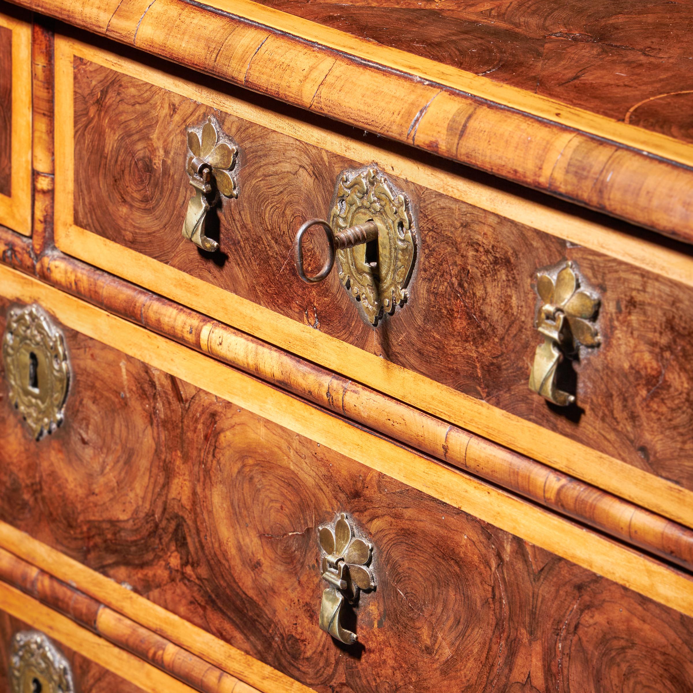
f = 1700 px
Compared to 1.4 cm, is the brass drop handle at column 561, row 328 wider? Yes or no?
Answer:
Yes.
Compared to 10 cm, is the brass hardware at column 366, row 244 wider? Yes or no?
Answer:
No.
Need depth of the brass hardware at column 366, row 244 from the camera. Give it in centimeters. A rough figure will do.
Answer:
76
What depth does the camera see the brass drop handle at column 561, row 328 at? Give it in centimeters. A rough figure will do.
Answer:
70
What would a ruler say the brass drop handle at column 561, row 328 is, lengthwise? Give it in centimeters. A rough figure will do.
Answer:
6
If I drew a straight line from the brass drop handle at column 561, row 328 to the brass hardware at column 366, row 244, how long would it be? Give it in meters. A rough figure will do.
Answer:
0.11
